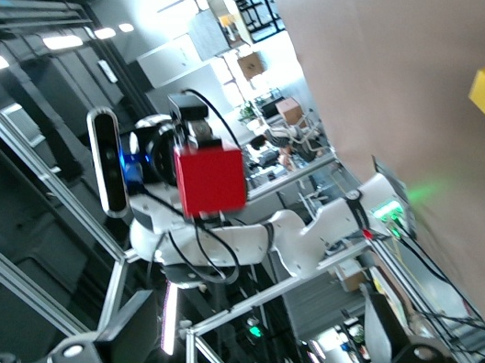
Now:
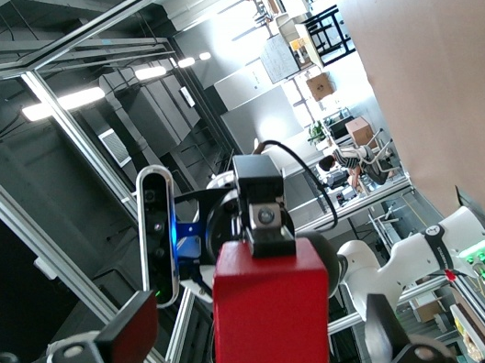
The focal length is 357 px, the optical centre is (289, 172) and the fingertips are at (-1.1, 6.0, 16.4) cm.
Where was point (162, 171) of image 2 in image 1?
[110, 113]
